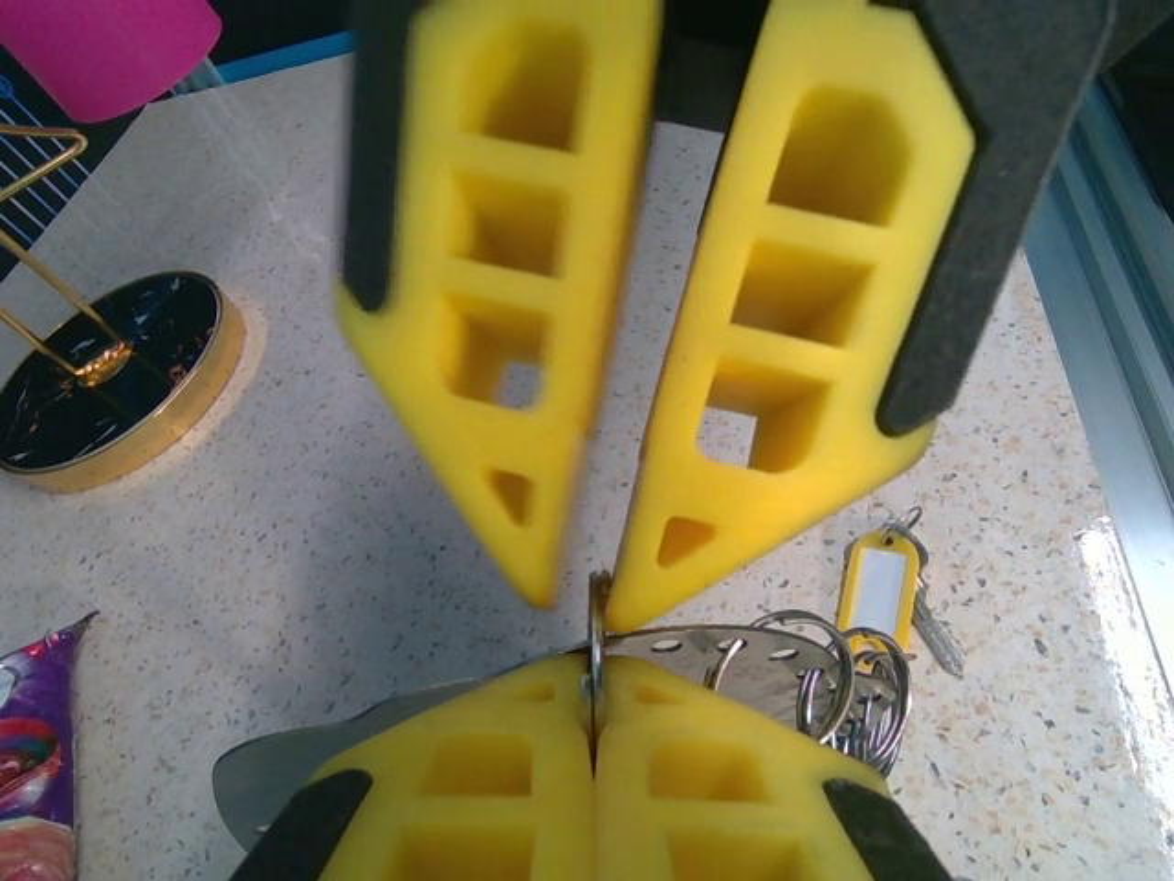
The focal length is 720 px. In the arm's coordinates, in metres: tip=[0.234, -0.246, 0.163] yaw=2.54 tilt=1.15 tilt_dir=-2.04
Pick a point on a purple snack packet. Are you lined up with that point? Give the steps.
Purple snack packet: at (33, 674)
Where the gripper would land if lowered straight down: (596, 701)
Offset right in the image ≈ -0.278 m
Offset up in the image ≈ 0.068 m
Image right, in the arm's axes = (cos(yaw), sin(yaw)) = (cos(2.54), sin(2.54)) = (-0.824, 0.566)
Image up, in the arm's axes = (-sin(yaw), cos(yaw)) = (-0.566, -0.824)
Move = offset right × image right + offset up × image up = -0.278 × (-0.824, 0.566) + 0.068 × (-0.566, -0.824) = (0.191, -0.213) m
New position = tip + move = (0.234, -0.246) + (0.191, -0.213) = (0.425, -0.459) m
Distance to move = √(0.191² + (-0.213)²) = 0.286 m
Lined up (within 0.02 m)? 0.286 ≥ 0.02, so no
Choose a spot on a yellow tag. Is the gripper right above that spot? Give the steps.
Yellow tag: at (877, 595)
Where the gripper would land if lowered straight down: (596, 701)
Offset right in the image ≈ 0.054 m
Offset up in the image ≈ 0.076 m
Image right, in the arm's axes = (cos(yaw), sin(yaw)) = (cos(2.54), sin(2.54)) = (-0.824, 0.566)
Image up, in the arm's axes = (-sin(yaw), cos(yaw)) = (-0.566, -0.824)
Move = offset right × image right + offset up × image up = 0.054 × (-0.824, 0.566) + 0.076 × (-0.566, -0.824) = (-0.088, -0.032) m
New position = tip + move = (0.234, -0.246) + (-0.088, -0.032) = (0.146, -0.278) m
Distance to move = √((-0.088)² + (-0.032)²) = 0.094 m
Lined up (within 0.02 m)? 0.094 ≥ 0.02, so no
